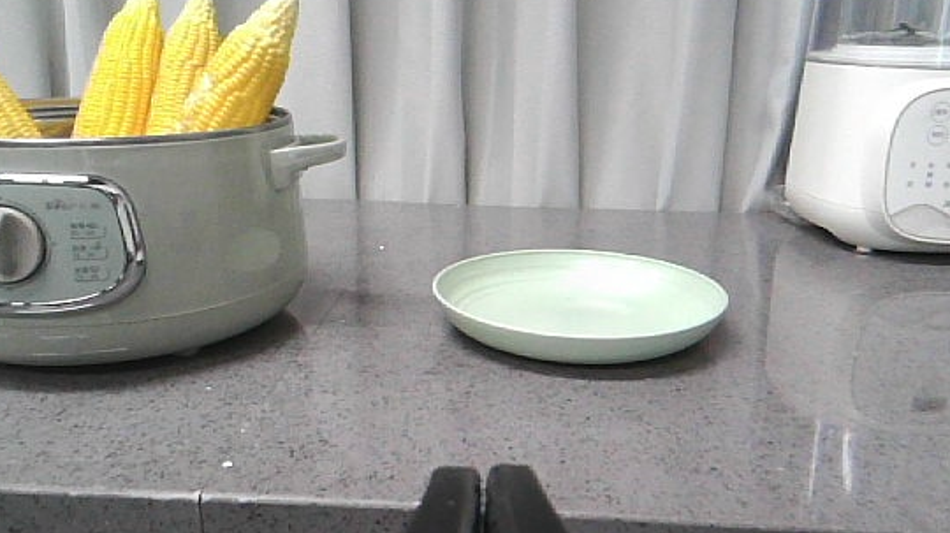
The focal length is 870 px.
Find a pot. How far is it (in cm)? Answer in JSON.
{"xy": [104, 250], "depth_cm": 45.7}
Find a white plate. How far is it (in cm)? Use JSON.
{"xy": [565, 305], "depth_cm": 62.1}
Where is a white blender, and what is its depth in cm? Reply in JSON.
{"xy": [920, 120], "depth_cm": 72.3}
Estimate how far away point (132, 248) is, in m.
0.47
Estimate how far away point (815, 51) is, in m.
0.85
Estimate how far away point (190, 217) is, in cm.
48.3
